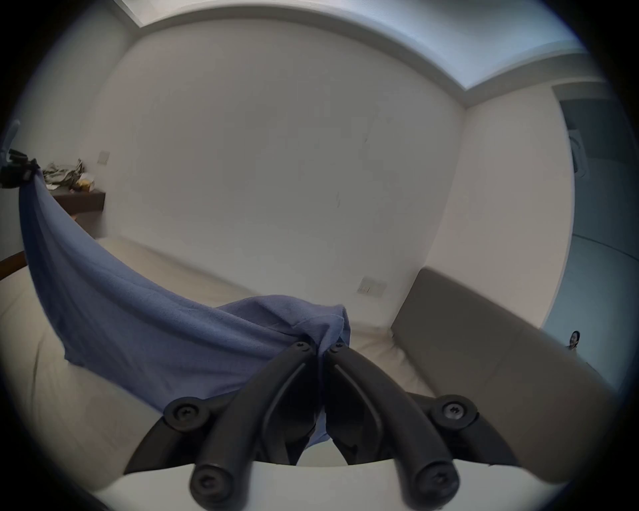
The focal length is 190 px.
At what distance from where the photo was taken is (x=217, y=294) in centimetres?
83.6

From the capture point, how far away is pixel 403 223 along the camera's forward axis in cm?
104.6

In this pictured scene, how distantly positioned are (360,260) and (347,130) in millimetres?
744

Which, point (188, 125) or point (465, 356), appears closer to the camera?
point (465, 356)

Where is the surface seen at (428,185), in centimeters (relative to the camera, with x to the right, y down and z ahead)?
(68.7, -44.1, 101.2)

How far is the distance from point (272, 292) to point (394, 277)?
74.6 cm

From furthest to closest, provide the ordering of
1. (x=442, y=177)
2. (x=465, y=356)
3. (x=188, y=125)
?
(x=442, y=177) → (x=188, y=125) → (x=465, y=356)

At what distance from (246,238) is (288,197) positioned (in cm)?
30.9

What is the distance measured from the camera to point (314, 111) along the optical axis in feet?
2.740

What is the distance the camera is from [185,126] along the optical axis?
0.743 meters

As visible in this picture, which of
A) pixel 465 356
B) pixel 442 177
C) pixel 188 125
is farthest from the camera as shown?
pixel 442 177

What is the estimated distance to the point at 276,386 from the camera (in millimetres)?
61

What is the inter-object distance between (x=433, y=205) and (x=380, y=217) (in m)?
0.402

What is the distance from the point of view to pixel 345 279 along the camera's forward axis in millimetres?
1083

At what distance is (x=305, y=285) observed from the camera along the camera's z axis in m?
1.062

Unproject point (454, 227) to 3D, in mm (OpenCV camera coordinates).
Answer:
(821, -176, 956)

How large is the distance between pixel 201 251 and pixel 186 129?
2.399 feet

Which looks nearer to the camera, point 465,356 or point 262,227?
point 465,356

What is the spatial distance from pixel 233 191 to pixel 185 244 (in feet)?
1.376

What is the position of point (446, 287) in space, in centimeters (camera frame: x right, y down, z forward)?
(66.5, 16.5, 84.0)

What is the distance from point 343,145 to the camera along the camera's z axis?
90.2 cm

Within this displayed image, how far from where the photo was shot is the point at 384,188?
3.233 ft

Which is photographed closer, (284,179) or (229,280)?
(284,179)
